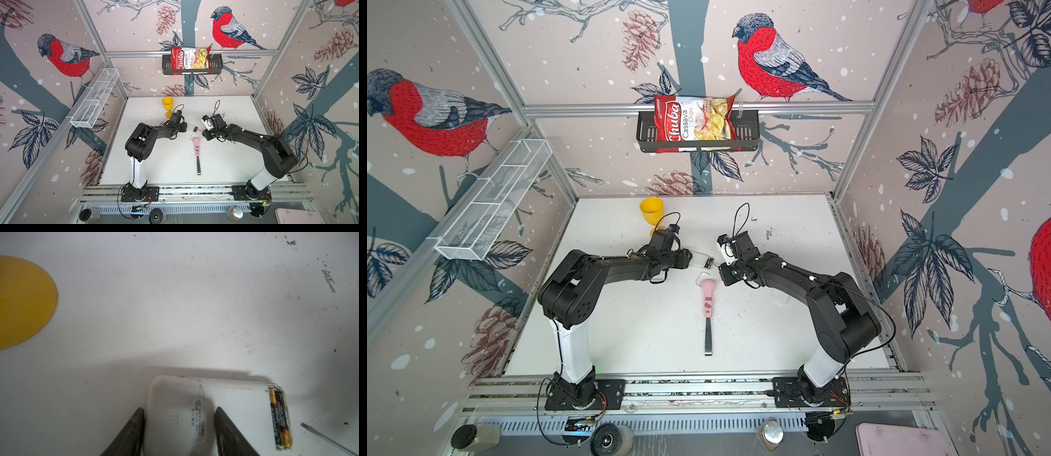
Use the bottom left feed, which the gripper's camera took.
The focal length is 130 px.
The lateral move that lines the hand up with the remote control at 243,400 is 2 inches right.
